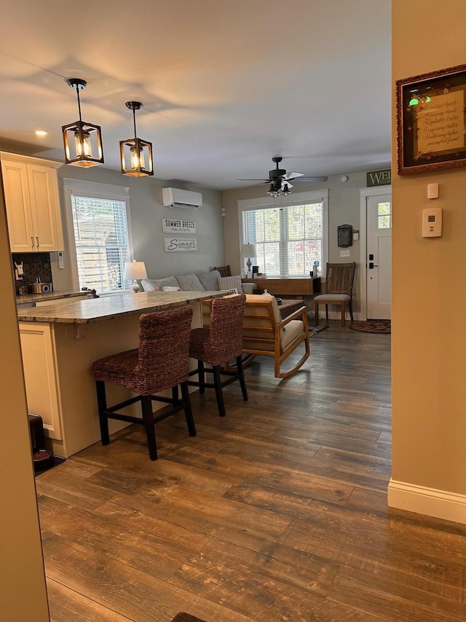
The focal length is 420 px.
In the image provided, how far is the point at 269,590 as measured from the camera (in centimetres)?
155

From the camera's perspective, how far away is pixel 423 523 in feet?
6.15

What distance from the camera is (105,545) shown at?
1.83 metres

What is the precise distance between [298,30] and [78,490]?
2956 mm

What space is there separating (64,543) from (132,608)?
1.75ft

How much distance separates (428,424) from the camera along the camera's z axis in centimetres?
191

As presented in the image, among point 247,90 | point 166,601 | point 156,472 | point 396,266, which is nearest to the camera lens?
point 166,601

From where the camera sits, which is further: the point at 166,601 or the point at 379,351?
the point at 379,351

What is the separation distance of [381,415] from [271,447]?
95cm

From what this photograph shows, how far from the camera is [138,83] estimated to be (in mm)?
3168

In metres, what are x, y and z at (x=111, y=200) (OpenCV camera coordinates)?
(-1.71, -1.56, 5.91)

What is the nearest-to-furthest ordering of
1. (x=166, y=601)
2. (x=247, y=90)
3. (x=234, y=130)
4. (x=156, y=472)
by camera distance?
(x=166, y=601) → (x=156, y=472) → (x=247, y=90) → (x=234, y=130)

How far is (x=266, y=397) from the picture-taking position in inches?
143

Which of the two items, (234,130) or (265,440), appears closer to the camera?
(265,440)

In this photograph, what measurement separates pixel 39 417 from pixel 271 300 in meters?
2.12

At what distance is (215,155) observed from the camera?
5453 mm

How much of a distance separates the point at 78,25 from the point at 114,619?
9.44ft

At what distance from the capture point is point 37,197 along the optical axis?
4.59m

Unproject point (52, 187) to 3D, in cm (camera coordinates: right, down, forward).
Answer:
(-205, -140, 474)

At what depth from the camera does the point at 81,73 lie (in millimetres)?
2943

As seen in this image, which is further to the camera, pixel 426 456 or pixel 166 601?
pixel 426 456

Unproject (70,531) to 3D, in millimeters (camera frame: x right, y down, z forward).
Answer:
(-751, 1023, 1941)

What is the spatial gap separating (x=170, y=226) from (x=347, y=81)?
4.17m
